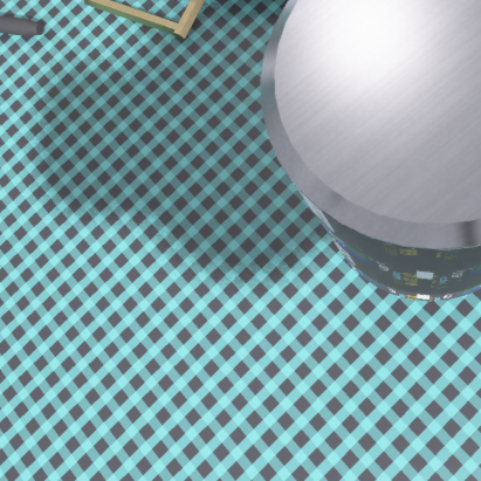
> I need to point straight at the plug. How much left/right, how much up/down, in centimeters? Digits only. Positive means right and down.
(-12.8, -6.0)
> After going 2 cm forward, am I still short of the can?
yes
> how much further does the gripper need to advance to be level with the plug
Answer in centimeters. Digits only.
19.8
> For alignment with the can, how should the TCP move across and up or down in its own frame, in centimeters? Digits only. Count right and down as positive.
(3.6, -5.6)
> Could you work out how far sideways the hand has to go to line up with the hex key, in centimeters? Digits only. Use signs: + is right.
-6.0
> How far is the hex key from the tool's pointing line, up or down, in the wrist camera image, in centimeters? Digits only. Positive means down.
-6.3
> What distance along the pointing axis separates the jaws from the hex key, in centimeters? Digits only.
18.9
> On which side, left or right, of the fingers is the spot at pixel (170,423)?
left
